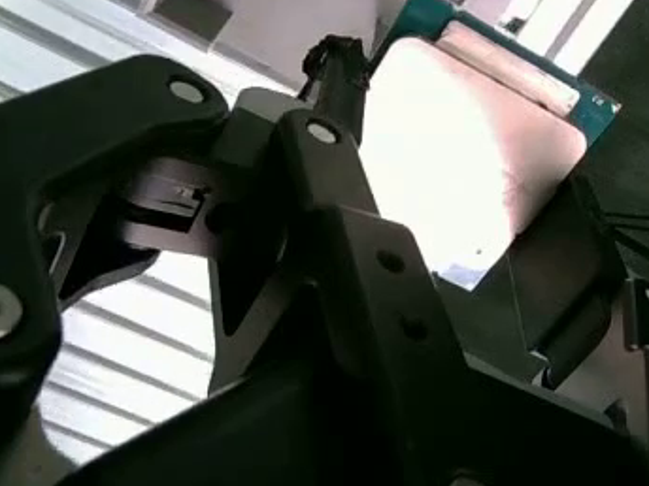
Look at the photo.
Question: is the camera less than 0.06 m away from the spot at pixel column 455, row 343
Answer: no

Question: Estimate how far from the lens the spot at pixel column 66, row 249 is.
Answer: about 9.6 cm

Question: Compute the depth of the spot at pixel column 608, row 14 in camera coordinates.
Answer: about 32.9 cm

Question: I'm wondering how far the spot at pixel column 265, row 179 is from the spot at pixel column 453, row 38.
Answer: about 4.9 cm

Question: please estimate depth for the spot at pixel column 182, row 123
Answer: about 10.3 cm

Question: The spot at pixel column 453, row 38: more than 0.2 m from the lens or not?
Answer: no

